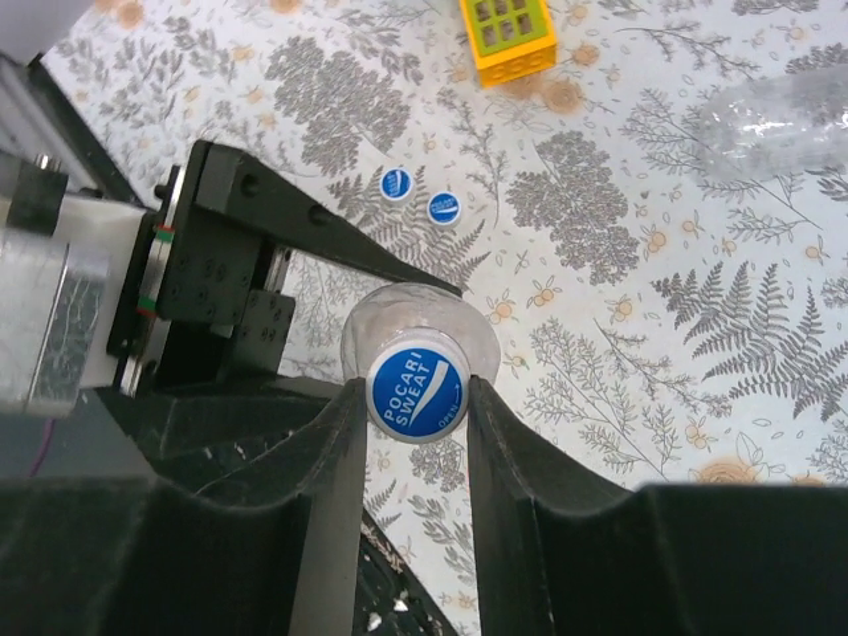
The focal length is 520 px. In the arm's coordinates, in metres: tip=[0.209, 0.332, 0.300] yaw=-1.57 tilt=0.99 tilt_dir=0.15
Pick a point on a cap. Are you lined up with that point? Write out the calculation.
Cap: pixel (415, 388)
Going straight down, the gripper lands at: (419, 390)
Gap right in the picture ~ 0.000 m
Gap up in the picture ~ 0.001 m
Picture right, in the arm's axes = (cos(yaw), sin(yaw)) = (cos(-1.57), sin(-1.57)) = (0.001, -1.000)
Picture up, in the arm's axes = (-sin(yaw), cos(yaw)) = (1.000, 0.001)
Move = gap right * picture right + gap up * picture up = 0.000 * (0.001, -1.000) + 0.001 * (1.000, 0.001) = (0.001, 0.000) m
New position = tip + move = (0.209, 0.332) + (0.001, 0.000) = (0.210, 0.332) m
Distance to move = sqrt(0.001**2 + 0.000**2) = 0.001 m
Lined up (within 0.02 m)? 0.001 < 0.02, so yes
